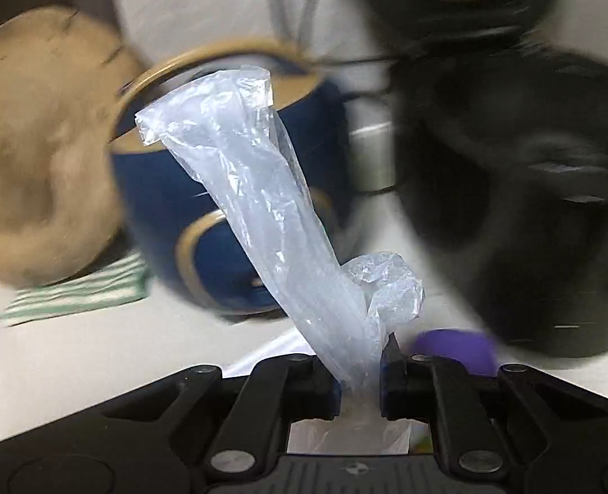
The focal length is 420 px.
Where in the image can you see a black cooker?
[577, 207]

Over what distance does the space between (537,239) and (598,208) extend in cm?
4.3

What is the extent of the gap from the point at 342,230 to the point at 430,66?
177 millimetres

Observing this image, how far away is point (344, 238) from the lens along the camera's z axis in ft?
1.202

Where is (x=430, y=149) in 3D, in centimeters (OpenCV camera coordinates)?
(9.0, -7.1, 28.8)

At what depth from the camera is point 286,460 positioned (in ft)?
0.192

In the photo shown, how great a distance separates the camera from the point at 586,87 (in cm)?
33.5

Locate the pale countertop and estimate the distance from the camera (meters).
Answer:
[114, 353], 0.394 meters

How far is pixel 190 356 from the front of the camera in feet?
1.228

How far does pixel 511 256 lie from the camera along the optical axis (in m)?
0.234

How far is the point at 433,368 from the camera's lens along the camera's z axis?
3.55 inches

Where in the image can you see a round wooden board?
(24, 149)

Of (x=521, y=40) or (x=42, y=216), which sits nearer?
(x=521, y=40)

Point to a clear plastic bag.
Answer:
[261,201]

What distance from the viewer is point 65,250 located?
46.0 centimetres

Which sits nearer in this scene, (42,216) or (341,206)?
(341,206)

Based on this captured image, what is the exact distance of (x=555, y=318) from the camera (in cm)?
23.2

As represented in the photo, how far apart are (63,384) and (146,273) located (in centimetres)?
16.3

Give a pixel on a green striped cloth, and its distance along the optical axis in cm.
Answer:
(80, 294), 45.5 cm

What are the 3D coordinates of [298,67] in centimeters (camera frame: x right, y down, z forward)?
(-0.7, -14.8, 32.6)

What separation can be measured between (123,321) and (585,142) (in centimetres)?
53.2

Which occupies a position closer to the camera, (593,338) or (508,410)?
(508,410)

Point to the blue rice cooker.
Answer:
(216, 217)
